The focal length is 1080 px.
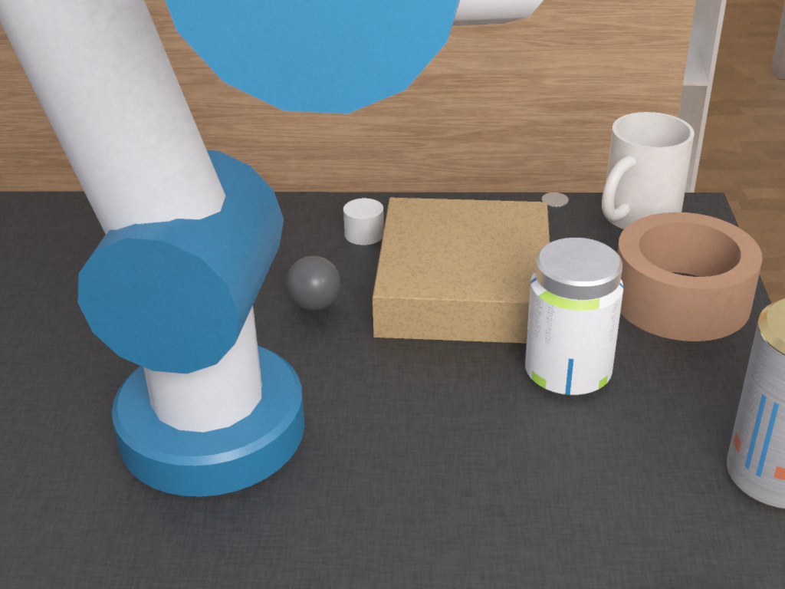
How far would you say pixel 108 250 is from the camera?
1.941 ft

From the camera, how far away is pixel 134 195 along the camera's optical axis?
588mm

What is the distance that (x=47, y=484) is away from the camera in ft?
2.290

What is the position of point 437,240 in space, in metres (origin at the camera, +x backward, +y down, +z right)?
(-0.856, -0.043, 0.036)

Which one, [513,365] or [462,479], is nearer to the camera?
[462,479]

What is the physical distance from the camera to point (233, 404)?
0.682m

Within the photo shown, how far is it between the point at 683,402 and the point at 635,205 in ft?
0.734

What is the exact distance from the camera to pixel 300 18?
33.3 cm

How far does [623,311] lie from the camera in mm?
832

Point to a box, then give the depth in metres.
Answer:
(458, 269), 0.822 metres

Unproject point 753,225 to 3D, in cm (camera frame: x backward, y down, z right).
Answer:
(-244.0, -15.5, 81.8)

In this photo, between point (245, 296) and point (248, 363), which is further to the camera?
point (248, 363)

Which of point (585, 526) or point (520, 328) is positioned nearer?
point (585, 526)

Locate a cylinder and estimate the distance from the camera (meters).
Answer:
(363, 221), 0.909 meters

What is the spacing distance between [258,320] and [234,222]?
22.2cm

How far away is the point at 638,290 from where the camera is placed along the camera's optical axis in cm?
80.8

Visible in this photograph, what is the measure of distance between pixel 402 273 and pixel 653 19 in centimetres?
51.2

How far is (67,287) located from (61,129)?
326mm

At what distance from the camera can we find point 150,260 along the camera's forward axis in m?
0.591
